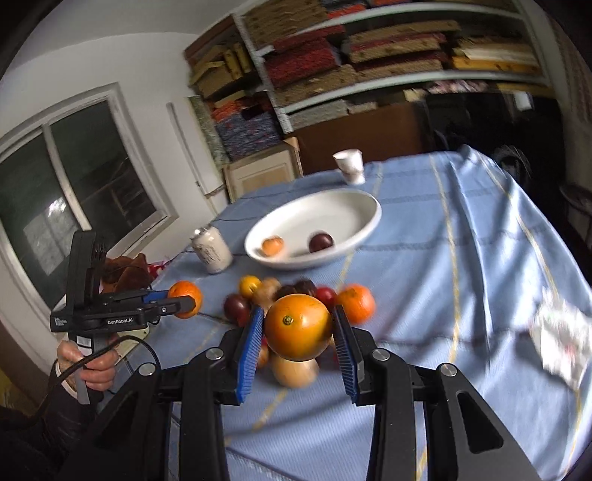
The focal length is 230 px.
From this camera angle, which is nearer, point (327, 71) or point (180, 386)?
point (180, 386)

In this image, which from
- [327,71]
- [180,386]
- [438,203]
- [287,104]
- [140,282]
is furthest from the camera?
[287,104]

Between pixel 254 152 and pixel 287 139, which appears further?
pixel 254 152

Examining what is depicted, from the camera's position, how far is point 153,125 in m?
1.263

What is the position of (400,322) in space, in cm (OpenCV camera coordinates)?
(10.9, 8.5, 21.4)

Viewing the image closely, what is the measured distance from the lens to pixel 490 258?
0.218 metres

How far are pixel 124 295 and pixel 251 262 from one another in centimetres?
24.6

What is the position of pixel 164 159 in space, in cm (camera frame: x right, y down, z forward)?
(-92.6, -58.6, 137.5)

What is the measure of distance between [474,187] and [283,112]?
4.476ft

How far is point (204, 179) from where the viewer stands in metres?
1.659

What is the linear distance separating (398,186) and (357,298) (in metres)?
0.374

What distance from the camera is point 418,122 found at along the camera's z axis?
105.6 cm

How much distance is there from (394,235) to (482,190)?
0.775 feet

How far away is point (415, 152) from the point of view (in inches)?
45.47

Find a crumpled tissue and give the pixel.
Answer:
(564,346)

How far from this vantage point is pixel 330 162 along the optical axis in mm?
1433

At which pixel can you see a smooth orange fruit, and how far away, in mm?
(298, 327), 105 mm

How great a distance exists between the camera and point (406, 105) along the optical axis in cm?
104.3

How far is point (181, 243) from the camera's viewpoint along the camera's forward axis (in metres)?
1.493
